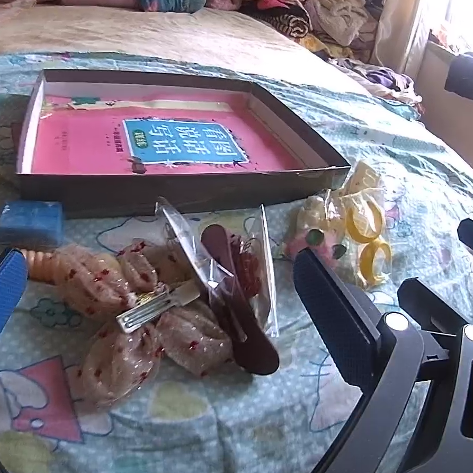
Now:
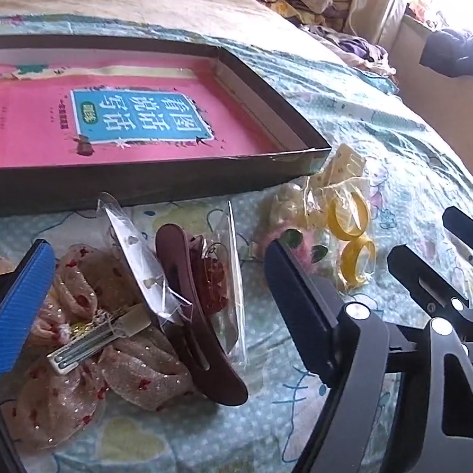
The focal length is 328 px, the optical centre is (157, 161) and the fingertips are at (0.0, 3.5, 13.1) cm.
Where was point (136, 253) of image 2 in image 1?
[188, 242]
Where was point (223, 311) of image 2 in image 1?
[258, 294]
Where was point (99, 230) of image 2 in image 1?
[155, 230]
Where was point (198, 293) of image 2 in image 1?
[238, 278]
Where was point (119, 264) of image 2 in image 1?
[174, 252]
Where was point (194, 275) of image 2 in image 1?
[234, 265]
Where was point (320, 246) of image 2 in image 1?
[340, 244]
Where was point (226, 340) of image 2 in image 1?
[261, 318]
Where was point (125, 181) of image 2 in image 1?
[175, 191]
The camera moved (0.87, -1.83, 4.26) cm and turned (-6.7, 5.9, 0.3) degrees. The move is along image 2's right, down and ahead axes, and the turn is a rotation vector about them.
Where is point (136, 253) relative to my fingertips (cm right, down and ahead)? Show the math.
Same point in image 1: (188, 242)
Lens distortion: small
With the camera's turn undone = (188, 242) rotated by (6.7, -5.9, -0.3) degrees = (154, 202)
Shift in y = 202 - 253 = -51 px
Pixels from centre = 202 - 161 = 41 px
Depth = (focal length · move down - pixels from centre · move ahead) / shift = (328 · (-1.83) - 41 · 4.26) / (-51) = (-600.24 - 174.66) / (-51) = -774.9 / (-51) = 15.2 cm
Right of the camera = (x - centre x) · depth / focal length = (136 - 157) · 15.2 / 328 = -1.0 cm
Down from the camera = (y - centre y) · depth / focal length = (253 - 161) · 15.2 / 328 = 4.3 cm
Offset = (right, down, depth) - fingertips = (-1.0, 4.3, 15.2) - (0.0, 3.5, 13.1) = (-1.0, 0.8, 2.1) cm
Between the fingers? no
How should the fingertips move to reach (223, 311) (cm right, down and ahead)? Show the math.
Same point in image 1: (258, 294)
Lens distortion: noticeable, but triangulation still works here
With the camera's turn undone = (258, 294) rotated by (6.7, -5.9, -0.3) degrees = (219, 248)
Shift in y = 248 - 311 = -63 px
Pixels from centre = 248 - 161 = 87 px
Depth = (focal length · move down - pixels from centre · move ahead) / shift = (328 · (-1.83) - 87 · 4.26) / (-63) = (-600.24 - 370.62) / (-63) = -970.86 / (-63) = 15.4 cm
Right of the camera ≈ 3.4 cm
Down from the camera ≈ 7.7 cm
Offset = (right, down, depth) - fingertips = (3.4, 7.7, 15.4) - (0.0, 3.5, 13.1) = (3.4, 4.2, 2.3) cm
Between the fingers? no
